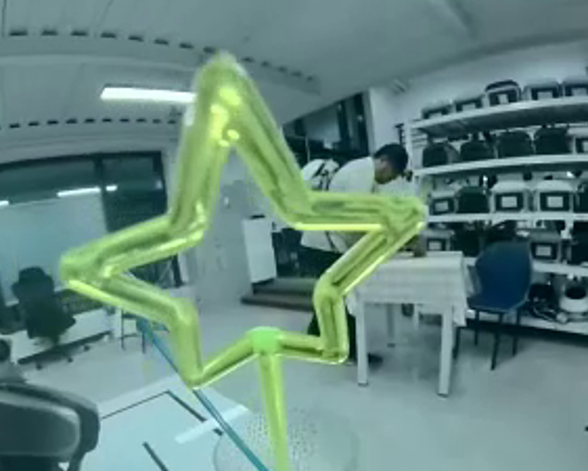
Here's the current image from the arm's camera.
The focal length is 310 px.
When you look at this picture and think about how far things are from the camera, which would you say is nearer, pixel [24, 342] or pixel [314, 105]? Return JSON.
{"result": "pixel [24, 342]"}

Give me the direct distance from pixel [24, 342] to pixel [469, 101]. Give it in m. Round it. Return JSON.
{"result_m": 5.3}

From this vantage point, how far off is pixel [15, 273] (m)? Round it. Return JSON.
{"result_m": 3.3}

What is the depth value of pixel [34, 199] (m)? Round it. Return JSON.
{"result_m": 3.6}

